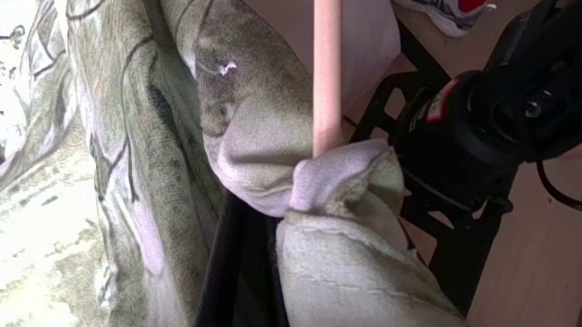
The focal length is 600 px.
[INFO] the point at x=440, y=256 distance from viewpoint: 53.0 cm.
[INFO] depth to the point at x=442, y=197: 51.8 cm.
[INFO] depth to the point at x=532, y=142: 42.4 cm.
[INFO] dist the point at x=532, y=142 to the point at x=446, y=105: 7.4 cm.
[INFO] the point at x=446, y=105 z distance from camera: 47.4 cm.
